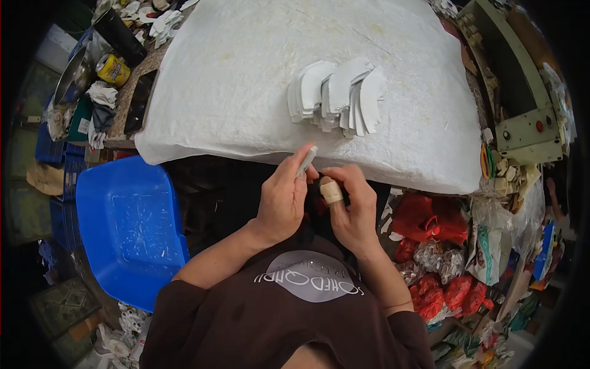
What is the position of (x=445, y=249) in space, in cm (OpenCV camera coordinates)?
(97.6, 40.6, 88.0)

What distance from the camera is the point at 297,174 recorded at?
0.224 m

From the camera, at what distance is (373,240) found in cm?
22.0

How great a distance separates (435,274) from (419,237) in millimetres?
342

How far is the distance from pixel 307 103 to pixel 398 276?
307 mm

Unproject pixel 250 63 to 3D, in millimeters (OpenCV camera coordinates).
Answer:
(-91, -253, 321)

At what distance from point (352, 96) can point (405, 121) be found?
0.178 metres

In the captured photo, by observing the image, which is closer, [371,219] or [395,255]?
[371,219]

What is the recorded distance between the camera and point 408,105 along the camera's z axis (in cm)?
33.6

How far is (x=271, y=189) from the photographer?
8.50 inches

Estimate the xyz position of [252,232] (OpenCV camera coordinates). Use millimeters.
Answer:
(-56, 62, 243)

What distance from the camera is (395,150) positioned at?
1.090ft

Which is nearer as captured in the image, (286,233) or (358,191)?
(358,191)

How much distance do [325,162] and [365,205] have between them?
0.155 metres

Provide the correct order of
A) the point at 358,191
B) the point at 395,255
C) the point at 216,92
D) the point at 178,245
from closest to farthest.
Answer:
the point at 358,191
the point at 216,92
the point at 178,245
the point at 395,255

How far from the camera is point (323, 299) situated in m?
0.206

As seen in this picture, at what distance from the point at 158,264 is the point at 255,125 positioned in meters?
0.662

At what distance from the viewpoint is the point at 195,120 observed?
310 mm

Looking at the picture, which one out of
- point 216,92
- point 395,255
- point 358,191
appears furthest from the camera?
point 395,255

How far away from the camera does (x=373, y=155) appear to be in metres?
0.328

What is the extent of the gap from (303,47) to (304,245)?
418 mm

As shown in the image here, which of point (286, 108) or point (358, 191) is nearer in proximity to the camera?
point (358, 191)

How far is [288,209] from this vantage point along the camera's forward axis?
8.57 inches
